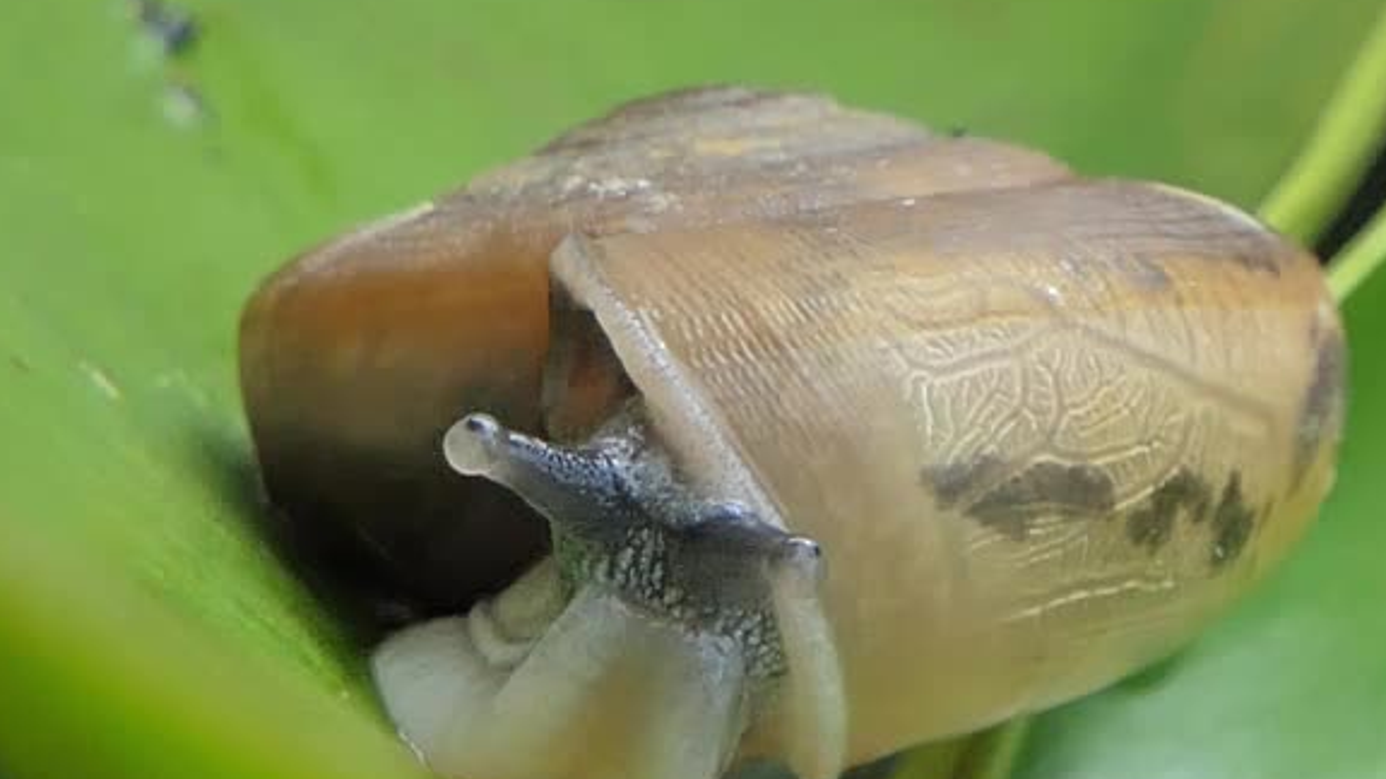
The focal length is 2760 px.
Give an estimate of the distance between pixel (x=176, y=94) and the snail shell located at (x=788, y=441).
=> Roughly 1.0 cm.
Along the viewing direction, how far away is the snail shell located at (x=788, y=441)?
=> Roughly 4.1 cm.
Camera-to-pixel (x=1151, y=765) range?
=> Roughly 4.5 cm.
